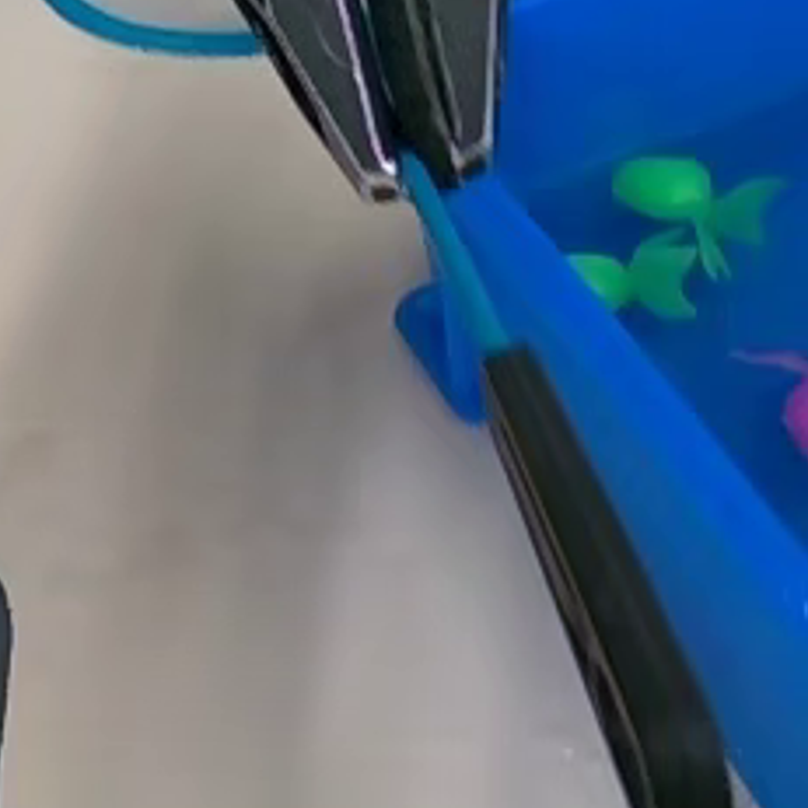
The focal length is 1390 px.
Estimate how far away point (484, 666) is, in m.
0.274
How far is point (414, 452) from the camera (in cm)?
30.6
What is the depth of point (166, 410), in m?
0.328
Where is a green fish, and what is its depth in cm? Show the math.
Location: (676, 190)
Edges: (618, 199), (765, 232)
Size in pixels = √((765 − 618)² + (232 − 199)²) = 151 px
Physical size ≈ 3.3 cm
Distance = focal length × physical size / size in pixels = 1390 × 3.3 / 151 = 30.4 cm
